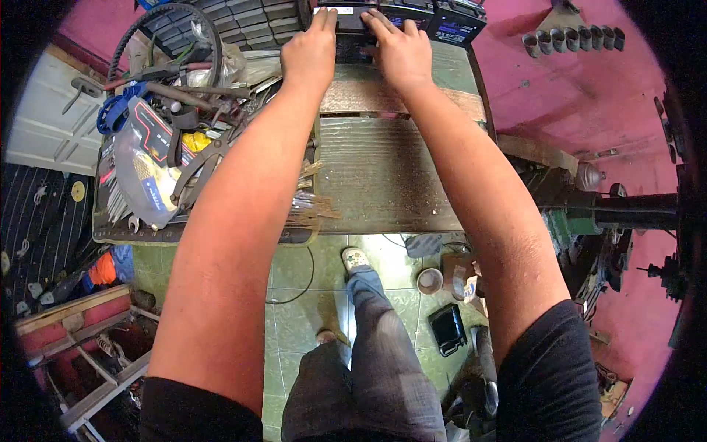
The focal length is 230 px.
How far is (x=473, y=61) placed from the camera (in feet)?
1.258

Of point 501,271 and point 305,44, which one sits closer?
point 501,271

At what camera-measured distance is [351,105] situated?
1.215 ft

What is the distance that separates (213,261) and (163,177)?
289 mm

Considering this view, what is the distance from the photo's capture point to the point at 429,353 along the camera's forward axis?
1152 mm

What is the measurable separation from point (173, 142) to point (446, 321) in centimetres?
138.5

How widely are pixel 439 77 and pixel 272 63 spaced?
12.99 inches

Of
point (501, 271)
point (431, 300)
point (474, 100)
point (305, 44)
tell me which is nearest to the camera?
point (501, 271)

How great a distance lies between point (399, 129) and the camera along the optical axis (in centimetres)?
37.5

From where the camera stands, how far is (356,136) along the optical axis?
374mm

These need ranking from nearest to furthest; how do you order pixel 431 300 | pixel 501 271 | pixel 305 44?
pixel 501 271, pixel 305 44, pixel 431 300

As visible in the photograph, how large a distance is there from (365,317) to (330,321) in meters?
0.465

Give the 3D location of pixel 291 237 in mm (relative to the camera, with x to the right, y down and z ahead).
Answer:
(-85, 23, 341)

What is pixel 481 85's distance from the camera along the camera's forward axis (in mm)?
369

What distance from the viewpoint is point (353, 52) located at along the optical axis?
32.5cm

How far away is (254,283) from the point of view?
0.173 meters

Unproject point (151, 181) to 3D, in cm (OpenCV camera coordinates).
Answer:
(-34.6, -7.1, 28.5)

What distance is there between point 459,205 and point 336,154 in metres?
0.220

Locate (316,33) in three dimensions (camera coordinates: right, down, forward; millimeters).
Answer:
(-43, -261, 233)

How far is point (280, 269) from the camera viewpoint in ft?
3.683

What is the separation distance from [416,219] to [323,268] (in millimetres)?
829

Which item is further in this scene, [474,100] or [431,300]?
[431,300]
